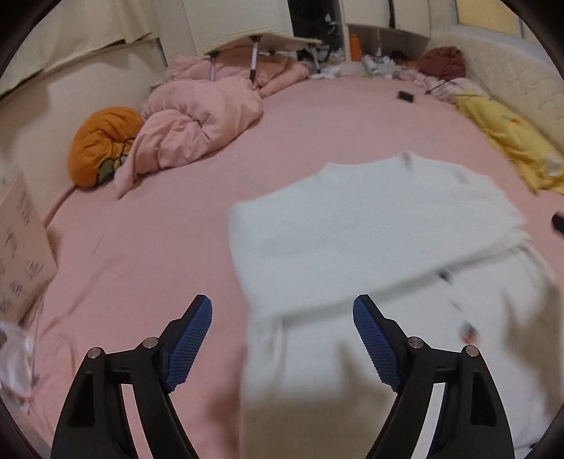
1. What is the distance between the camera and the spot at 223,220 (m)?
0.316 metres
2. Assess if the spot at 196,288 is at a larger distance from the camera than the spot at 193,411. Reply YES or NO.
YES
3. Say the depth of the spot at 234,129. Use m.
0.488 metres
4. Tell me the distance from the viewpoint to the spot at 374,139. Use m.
0.420 metres
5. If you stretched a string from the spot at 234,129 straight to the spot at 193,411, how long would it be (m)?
0.558 metres
